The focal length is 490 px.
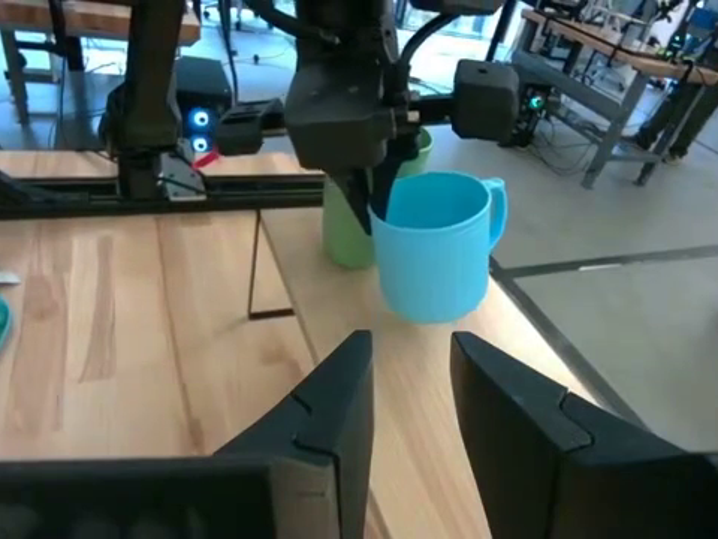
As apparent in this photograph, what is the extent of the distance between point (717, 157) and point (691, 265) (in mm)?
2476

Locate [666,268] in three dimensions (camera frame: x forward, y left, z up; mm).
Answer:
(2652, -1727, 4)

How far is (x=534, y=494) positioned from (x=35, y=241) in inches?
26.87

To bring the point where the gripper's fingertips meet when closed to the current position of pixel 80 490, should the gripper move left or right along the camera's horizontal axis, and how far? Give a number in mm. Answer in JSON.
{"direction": "left", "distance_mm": 35}

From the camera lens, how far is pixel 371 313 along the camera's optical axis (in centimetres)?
39.8

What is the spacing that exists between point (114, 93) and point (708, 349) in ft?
8.271

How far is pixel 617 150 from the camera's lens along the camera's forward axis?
139.75 inches

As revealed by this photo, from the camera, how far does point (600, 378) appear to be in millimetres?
1890

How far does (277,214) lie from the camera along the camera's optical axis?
19.27 inches

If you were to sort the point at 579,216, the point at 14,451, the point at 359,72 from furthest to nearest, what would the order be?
the point at 579,216 → the point at 14,451 → the point at 359,72

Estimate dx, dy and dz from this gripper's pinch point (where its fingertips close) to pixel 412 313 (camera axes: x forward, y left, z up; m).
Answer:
(0.250, -0.025, -0.014)

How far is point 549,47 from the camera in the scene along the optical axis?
12.427 feet

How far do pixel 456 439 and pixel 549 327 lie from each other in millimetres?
1932

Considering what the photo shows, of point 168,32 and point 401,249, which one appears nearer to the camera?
point 401,249

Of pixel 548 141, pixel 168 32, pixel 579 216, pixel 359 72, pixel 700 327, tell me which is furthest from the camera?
pixel 548 141

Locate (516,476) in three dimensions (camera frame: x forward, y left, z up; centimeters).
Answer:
(7.3, -2.4, -3.2)

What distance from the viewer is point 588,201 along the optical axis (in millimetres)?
3155

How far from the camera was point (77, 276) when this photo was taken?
572mm

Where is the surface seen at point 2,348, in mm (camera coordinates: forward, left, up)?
(479, 344, -76)

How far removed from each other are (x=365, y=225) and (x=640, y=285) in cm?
257.1

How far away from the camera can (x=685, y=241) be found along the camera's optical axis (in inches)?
116.83

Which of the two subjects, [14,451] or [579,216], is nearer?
[14,451]

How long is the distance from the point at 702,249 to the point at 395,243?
335.9 centimetres

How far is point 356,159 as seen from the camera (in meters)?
0.280

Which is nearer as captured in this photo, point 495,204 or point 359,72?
point 359,72

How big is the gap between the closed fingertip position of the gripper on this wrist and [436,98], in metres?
0.246

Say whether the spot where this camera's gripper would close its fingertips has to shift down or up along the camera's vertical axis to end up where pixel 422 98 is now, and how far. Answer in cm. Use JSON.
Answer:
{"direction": "up", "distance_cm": 12.9}
